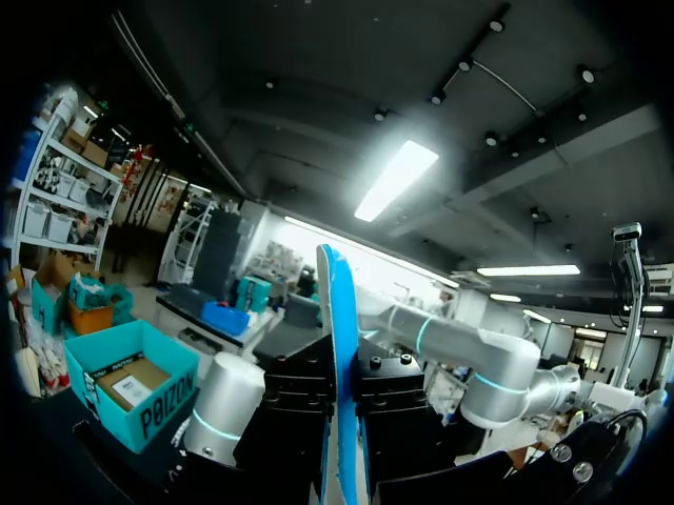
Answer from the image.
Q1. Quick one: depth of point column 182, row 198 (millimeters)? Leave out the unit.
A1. 3111

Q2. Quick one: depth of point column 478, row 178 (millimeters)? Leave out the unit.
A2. 1942

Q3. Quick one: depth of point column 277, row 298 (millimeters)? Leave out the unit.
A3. 3623

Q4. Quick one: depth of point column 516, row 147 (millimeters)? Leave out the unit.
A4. 1355

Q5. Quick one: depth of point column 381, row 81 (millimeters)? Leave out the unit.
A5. 1457

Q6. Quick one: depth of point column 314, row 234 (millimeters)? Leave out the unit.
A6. 4699

